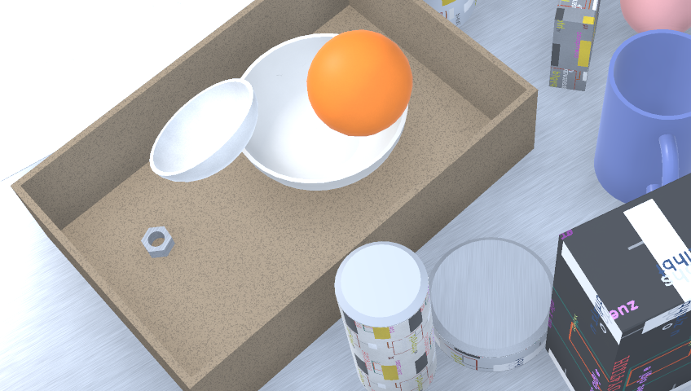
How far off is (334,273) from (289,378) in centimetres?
8.7

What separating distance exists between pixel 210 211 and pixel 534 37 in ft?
0.92

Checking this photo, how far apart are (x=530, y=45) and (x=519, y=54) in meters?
0.01

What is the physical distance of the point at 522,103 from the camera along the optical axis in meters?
0.75

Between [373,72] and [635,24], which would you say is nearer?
[373,72]

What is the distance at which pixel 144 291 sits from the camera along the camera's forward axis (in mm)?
792

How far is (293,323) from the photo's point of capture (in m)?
0.72

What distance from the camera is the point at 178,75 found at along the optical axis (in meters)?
0.80

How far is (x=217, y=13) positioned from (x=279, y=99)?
133.5 cm

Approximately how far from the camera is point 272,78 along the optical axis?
0.83 meters

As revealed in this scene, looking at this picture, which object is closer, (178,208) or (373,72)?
(373,72)

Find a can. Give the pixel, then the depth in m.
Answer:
(490,304), 0.725 m

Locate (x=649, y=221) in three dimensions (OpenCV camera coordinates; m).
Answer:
(0.161, 0.014, 0.599)

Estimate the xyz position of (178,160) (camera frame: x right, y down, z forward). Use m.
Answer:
(-0.116, -0.024, 0.786)

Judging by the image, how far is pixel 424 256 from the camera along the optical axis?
786mm

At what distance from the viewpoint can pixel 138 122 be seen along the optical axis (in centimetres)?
80.6

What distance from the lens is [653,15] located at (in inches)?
31.99

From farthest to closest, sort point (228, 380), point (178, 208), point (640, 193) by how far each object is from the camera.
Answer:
point (178, 208)
point (640, 193)
point (228, 380)
